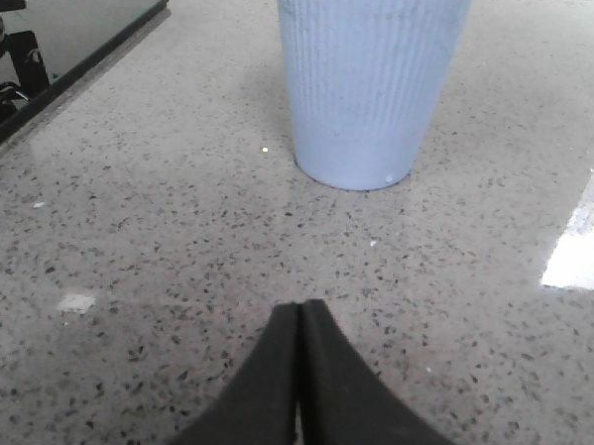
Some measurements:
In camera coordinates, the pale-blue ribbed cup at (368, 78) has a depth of 17.4 centimeters.
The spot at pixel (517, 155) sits 24.8 centimeters from the camera.
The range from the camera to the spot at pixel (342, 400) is 6.9 centimeters.
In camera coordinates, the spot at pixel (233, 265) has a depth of 18.1 centimeters.
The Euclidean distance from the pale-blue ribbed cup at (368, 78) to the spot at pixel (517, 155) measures 11.5 centimeters.
